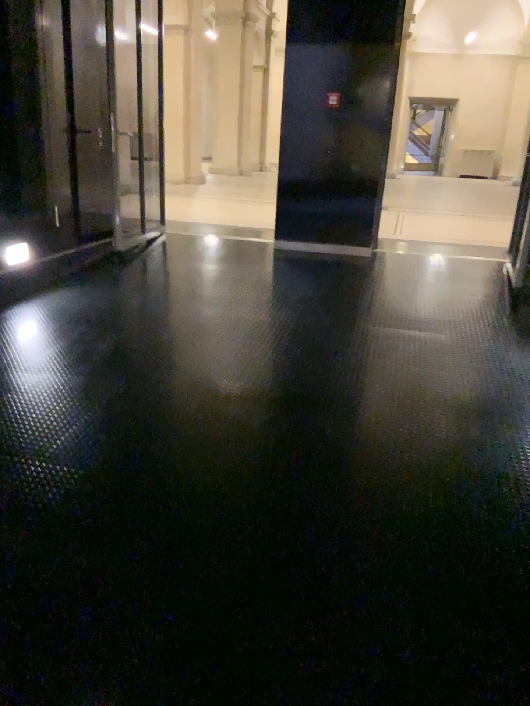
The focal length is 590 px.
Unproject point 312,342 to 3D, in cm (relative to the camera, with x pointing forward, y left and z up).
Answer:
(384, -31, 2)

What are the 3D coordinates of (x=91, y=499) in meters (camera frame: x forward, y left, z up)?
(2.29, 0.67, -0.60)

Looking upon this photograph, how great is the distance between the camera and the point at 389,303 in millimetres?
4668

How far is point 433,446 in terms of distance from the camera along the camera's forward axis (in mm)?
2734

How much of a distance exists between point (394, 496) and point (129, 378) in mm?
1612

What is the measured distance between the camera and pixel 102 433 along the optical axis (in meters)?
2.73

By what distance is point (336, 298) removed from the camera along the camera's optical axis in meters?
4.70

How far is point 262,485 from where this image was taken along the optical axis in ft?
7.93

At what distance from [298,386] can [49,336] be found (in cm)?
172

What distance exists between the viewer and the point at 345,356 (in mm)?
3652

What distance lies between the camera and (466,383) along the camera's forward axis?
339cm

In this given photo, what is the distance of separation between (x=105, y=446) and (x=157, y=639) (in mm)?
1081

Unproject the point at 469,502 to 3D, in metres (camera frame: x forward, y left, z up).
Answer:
(2.35, -0.82, -0.63)

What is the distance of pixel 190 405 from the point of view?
3.02 meters

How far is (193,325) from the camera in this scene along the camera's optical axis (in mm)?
4059
